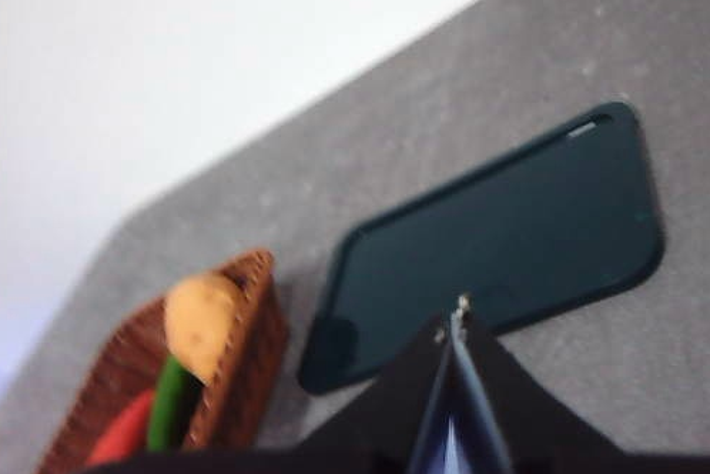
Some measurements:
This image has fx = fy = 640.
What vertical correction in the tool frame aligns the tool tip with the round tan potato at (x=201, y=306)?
0.171 meters down.
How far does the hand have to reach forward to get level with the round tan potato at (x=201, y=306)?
0.313 meters.
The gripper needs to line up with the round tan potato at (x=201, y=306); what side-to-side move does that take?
0.185 meters to the left.
